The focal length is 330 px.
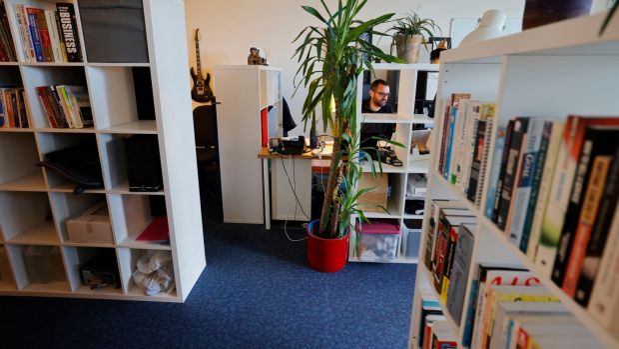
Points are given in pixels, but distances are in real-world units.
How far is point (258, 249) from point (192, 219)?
71cm

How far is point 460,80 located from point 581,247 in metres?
0.81

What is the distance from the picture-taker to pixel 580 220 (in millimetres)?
500

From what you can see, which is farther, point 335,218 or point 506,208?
point 335,218

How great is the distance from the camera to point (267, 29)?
4.27 meters

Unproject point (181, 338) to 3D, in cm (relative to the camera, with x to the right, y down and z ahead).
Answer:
(-73, 93, 186)

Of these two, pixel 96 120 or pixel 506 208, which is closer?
pixel 506 208

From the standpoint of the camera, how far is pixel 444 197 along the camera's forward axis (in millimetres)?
1277

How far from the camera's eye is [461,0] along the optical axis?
4102 millimetres

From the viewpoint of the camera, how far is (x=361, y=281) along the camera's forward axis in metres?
2.39

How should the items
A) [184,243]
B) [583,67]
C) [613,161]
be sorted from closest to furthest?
[613,161]
[583,67]
[184,243]

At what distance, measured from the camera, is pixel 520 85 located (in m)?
0.71

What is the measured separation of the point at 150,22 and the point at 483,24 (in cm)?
150

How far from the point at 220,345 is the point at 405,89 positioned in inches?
82.6

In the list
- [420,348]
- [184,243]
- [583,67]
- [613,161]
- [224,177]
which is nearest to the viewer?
[613,161]

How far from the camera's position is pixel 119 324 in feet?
6.38

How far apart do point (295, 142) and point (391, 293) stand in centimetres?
144

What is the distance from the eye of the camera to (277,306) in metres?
2.12

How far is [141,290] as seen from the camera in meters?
2.18

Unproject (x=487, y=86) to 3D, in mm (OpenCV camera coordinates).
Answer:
(629, -310, 1157)

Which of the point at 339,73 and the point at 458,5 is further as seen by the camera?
the point at 458,5

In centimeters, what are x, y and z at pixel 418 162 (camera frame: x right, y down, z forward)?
(83, -9, 250)

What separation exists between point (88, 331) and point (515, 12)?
5324mm
